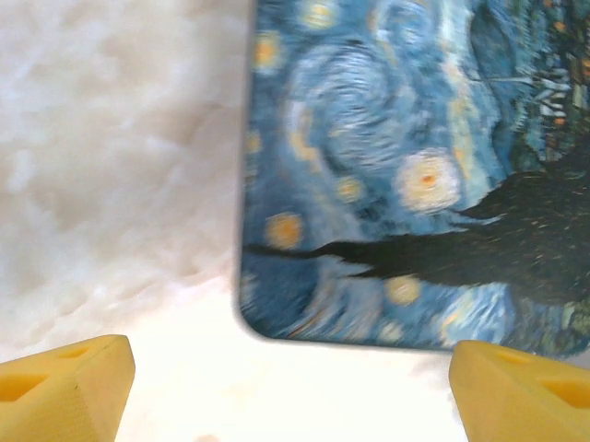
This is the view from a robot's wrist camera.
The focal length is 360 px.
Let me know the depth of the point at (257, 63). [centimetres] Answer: In this image, the depth of the point at (257, 63) is roughly 13.8 centimetres.
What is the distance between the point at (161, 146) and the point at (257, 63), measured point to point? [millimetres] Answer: Between the point at (161, 146) and the point at (257, 63), the distance is 102 millimetres.
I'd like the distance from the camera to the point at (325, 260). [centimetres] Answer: In camera coordinates, the point at (325, 260) has a depth of 13.2 centimetres.
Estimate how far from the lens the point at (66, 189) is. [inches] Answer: The distance between the lens and the point at (66, 189) is 8.6 inches.
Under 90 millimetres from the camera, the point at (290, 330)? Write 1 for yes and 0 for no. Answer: 0
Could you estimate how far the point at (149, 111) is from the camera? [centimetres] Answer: Seen from the camera, the point at (149, 111) lies at a depth of 21.8 centimetres.
